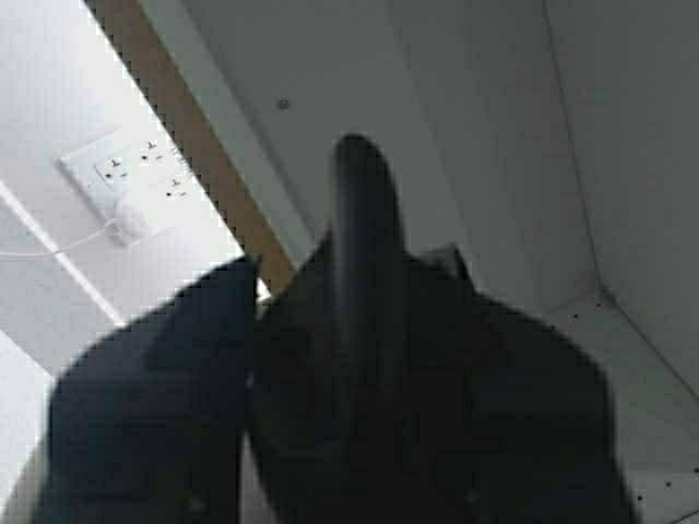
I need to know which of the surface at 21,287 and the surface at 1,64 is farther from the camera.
The surface at 21,287
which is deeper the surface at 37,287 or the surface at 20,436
The surface at 37,287
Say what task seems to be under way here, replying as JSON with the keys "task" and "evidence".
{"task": "unclear", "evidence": "The dark gripper is near pale panels with small holes, but no object is clearly being handled."}
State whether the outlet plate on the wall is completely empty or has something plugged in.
It has something plugged in, with a white cord running from it.
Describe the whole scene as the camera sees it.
A dark, blurry gripper fills the lower middle of the view, in front of shaded pale panels with small holes that look like the inside of a cabinet or shelf unit. To the left, past a brown edge strip, is a brightly lit pale surface with a white outlet plate and a cord plugged into it. The view is tilted, so the edges run diagonally.
